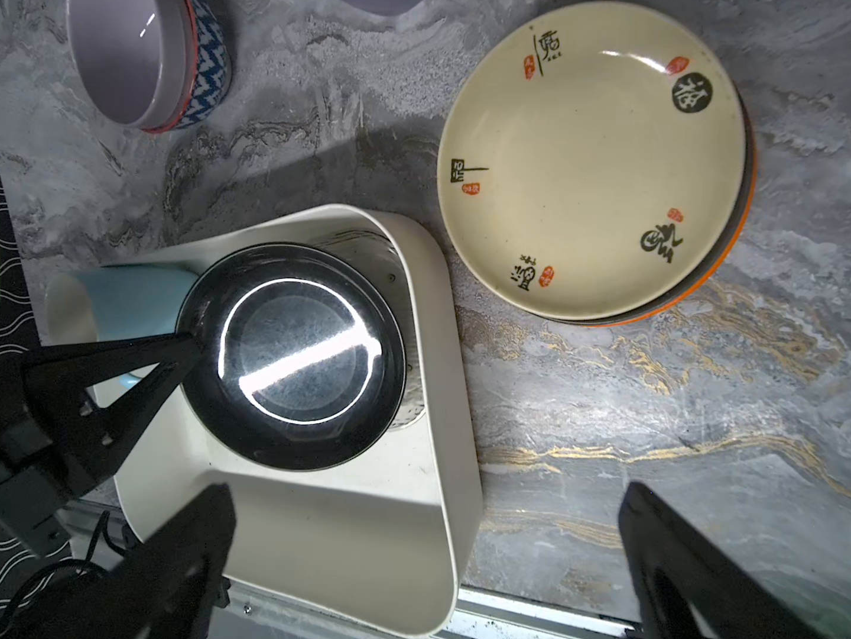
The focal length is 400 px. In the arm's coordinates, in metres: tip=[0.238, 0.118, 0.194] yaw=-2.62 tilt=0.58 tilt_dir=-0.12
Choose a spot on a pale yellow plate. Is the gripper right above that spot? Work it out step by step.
Pale yellow plate: at (593, 148)
Where the gripper would land: (554, 325)
Error right in the image ≈ 0.020 m
Error up in the image ≈ 0.101 m
Image right, in the arm's axes = (cos(yaw), sin(yaw)) = (cos(-2.62), sin(-2.62)) = (-0.867, -0.498)
Image up, in the arm's axes = (-sin(yaw), cos(yaw)) = (0.498, -0.867)
Move = error right × image right + error up × image up = 0.020 × (-0.867, -0.498) + 0.101 × (0.498, -0.867) = (0.033, -0.098) m
New position = tip + move = (0.238, 0.118) + (0.033, -0.098) = (0.271, 0.020) m
Distance to move = √(0.033² + (-0.098)²) = 0.103 m
Lined up (within 0.02 m)? 0.103 ≥ 0.02, so no
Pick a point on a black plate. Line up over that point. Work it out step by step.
Black plate: at (294, 387)
Where the gripper would land: (554, 325)
Error right in the image ≈ -0.153 m
Error up in the image ≈ -0.040 m
Image right, in the arm's axes = (cos(yaw), sin(yaw)) = (cos(-2.62), sin(-2.62)) = (-0.867, -0.498)
Image up, in the arm's axes = (-sin(yaw), cos(yaw)) = (0.498, -0.867)
Move = error right × image right + error up × image up = -0.153 × (-0.867, -0.498) + (-0.040) × (0.498, -0.867) = (0.113, 0.111) m
New position = tip + move = (0.238, 0.118) + (0.113, 0.111) = (0.351, 0.229) m
Distance to move = √(0.113² + 0.111²) = 0.158 m
Lined up to begin with (within 0.02 m)? 0.158 ≥ 0.02, so no
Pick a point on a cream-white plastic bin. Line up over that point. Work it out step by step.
Cream-white plastic bin: at (353, 538)
Where the gripper would land: (554, 325)
Error right in the image ≈ -0.148 m
Error up in the image ≈ -0.180 m
Image right, in the arm's axes = (cos(yaw), sin(yaw)) = (cos(-2.62), sin(-2.62)) = (-0.867, -0.498)
Image up, in the arm's axes = (-sin(yaw), cos(yaw)) = (0.498, -0.867)
Move = error right × image right + error up × image up = -0.148 × (-0.867, -0.498) + (-0.180) × (0.498, -0.867) = (0.039, 0.230) m
New position = tip + move = (0.238, 0.118) + (0.039, 0.230) = (0.277, 0.348) m
Distance to move = √(0.039² + 0.230²) = 0.233 m
Lined up to begin with (within 0.02 m)? 0.233 ≥ 0.02, so no
